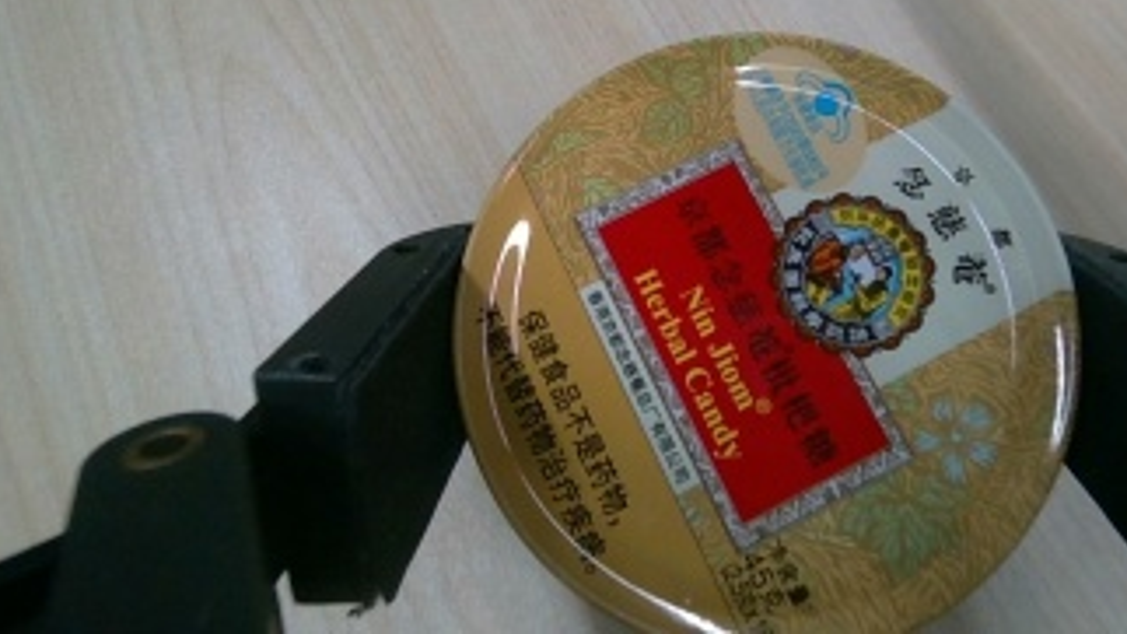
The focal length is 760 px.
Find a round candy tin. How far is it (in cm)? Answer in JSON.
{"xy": [764, 327], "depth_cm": 7.8}
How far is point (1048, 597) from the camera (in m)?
0.11
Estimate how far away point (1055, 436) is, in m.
0.08
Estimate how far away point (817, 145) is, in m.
0.08
